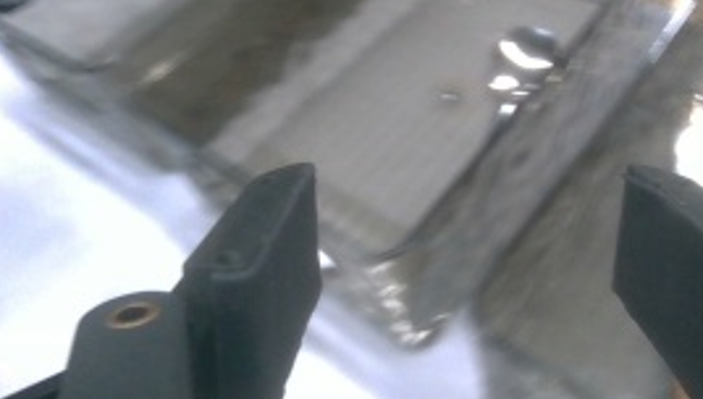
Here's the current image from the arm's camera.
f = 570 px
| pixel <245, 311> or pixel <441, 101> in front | Pixel <245, 311>. |
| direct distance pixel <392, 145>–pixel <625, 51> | 13.0 centimeters. |
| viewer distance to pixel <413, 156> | 29.7 centimeters. |
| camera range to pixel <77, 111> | 36.0 centimeters. |
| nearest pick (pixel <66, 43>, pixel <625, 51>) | Pixel <625, 51>. |
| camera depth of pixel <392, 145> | 30.4 centimeters. |
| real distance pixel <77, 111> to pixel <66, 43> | 7.8 centimeters. |
